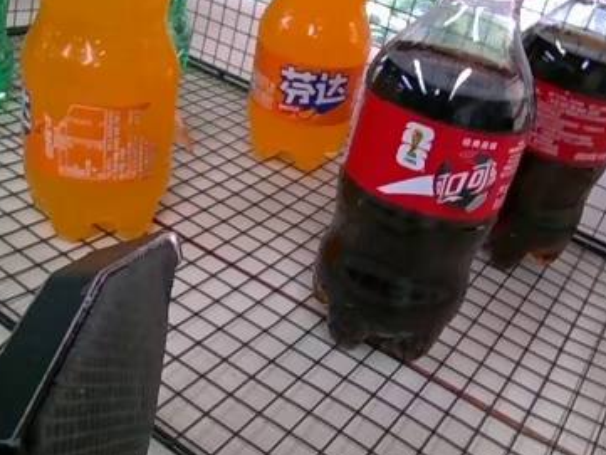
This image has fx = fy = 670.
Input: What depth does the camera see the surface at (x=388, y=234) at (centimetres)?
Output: 24.8 cm
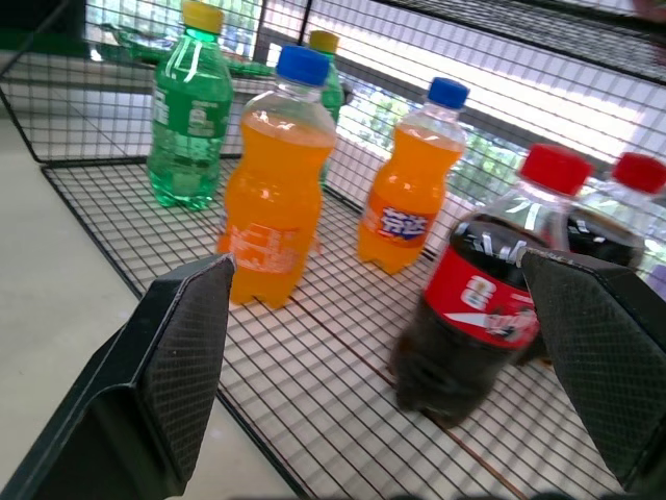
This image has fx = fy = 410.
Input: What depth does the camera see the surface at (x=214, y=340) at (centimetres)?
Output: 8.6 cm
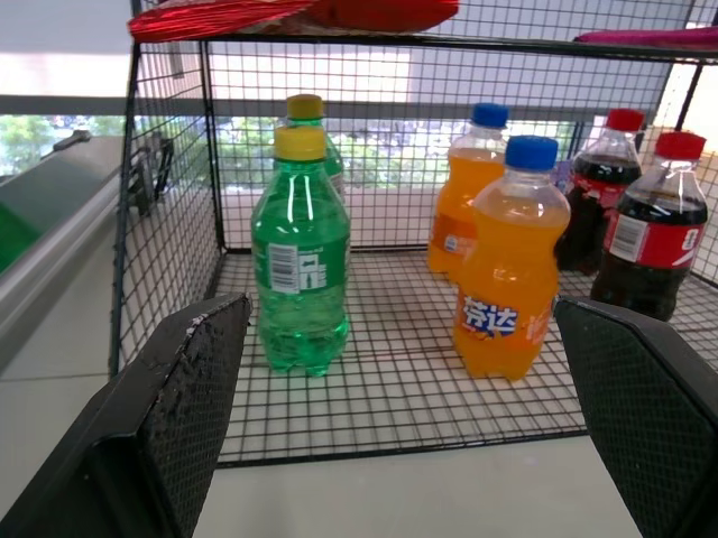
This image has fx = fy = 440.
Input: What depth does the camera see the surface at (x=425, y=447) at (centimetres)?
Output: 24.7 cm
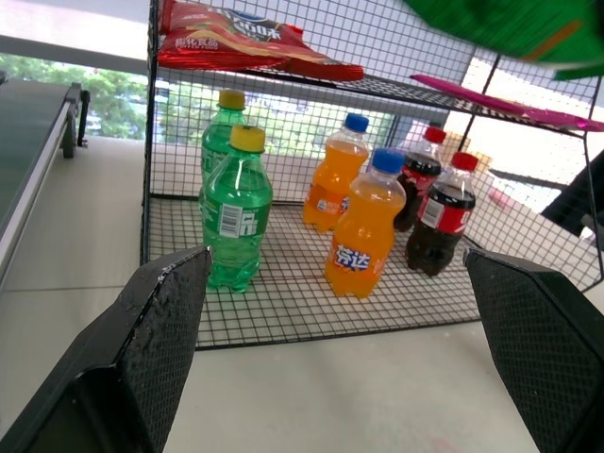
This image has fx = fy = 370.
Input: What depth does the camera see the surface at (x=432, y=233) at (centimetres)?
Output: 44.2 cm
